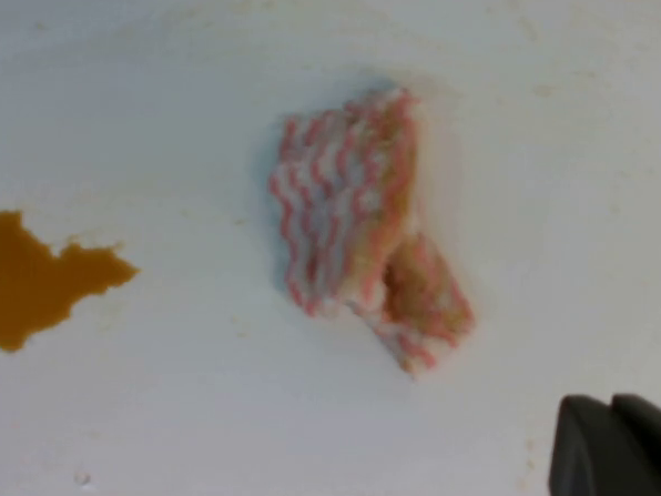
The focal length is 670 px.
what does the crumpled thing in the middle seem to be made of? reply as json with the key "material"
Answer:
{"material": "fabric"}
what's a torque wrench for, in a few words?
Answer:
tightening bolts to a set torque
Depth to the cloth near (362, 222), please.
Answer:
0.303 m
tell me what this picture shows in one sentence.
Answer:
a crumpled, stained cloth with wavy red and white stripes lies on a pale surface, with an orange-brown patch at the left edge and part of a dark gripper in the bottom right corner.
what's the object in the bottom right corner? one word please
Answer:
gripper
